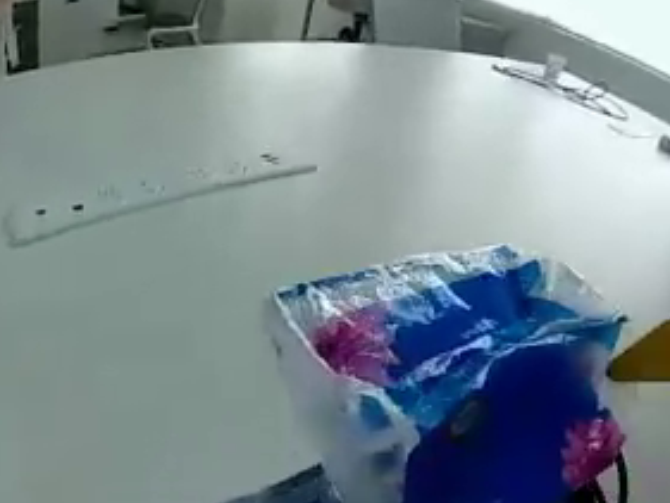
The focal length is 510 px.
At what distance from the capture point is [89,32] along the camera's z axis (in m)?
2.543

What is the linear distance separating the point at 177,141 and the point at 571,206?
0.454 m

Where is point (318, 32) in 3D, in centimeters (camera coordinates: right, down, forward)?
(-13.7, -145.4, 309.9)

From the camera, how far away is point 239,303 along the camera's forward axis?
0.312 metres

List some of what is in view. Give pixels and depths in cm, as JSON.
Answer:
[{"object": "round white desk", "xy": [41, 315], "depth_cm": 27.7}, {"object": "crinkled blue plastic bag", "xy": [447, 384], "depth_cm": 13.5}]

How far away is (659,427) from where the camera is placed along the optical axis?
26.7cm

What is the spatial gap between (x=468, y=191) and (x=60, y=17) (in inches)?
113.95

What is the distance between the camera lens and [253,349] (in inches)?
11.11

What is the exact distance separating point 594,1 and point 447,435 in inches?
108.15

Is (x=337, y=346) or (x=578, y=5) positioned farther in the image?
(x=578, y=5)

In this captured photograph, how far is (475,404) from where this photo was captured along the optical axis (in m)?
0.133

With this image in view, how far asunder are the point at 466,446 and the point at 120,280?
10.35 inches

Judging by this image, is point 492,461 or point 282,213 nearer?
point 492,461

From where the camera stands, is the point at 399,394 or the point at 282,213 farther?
the point at 282,213

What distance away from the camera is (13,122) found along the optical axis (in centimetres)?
54.3

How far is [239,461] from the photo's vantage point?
0.218 meters

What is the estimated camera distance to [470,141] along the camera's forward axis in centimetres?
67.6

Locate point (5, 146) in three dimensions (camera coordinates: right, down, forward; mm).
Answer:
(-379, -136, 482)
